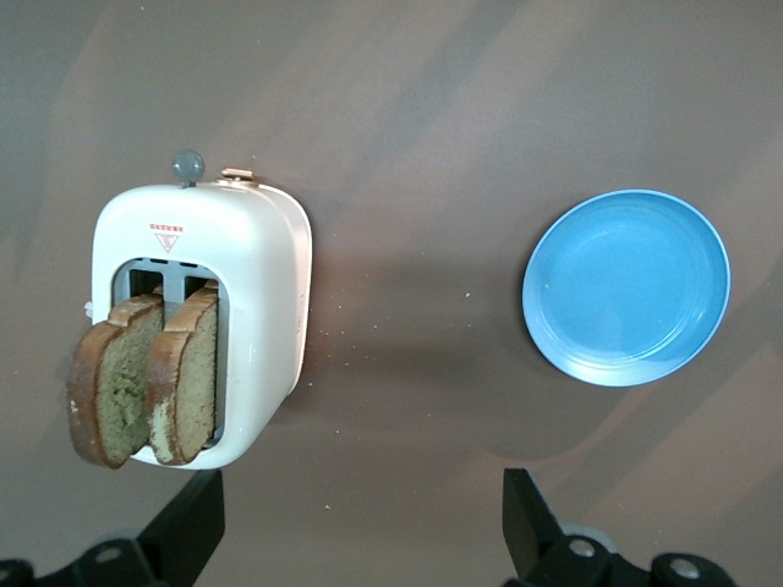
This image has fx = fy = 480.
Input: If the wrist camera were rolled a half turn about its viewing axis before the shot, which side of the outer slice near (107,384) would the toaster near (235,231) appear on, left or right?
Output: Left.
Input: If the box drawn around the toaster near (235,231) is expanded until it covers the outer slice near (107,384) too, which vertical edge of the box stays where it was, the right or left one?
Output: Right.
